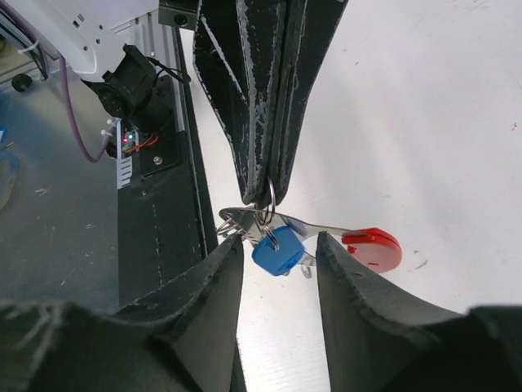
1. What is the separation between the fingertips and the blue key at pixel (278, 260) in centimeters? Roughly is fine.
1
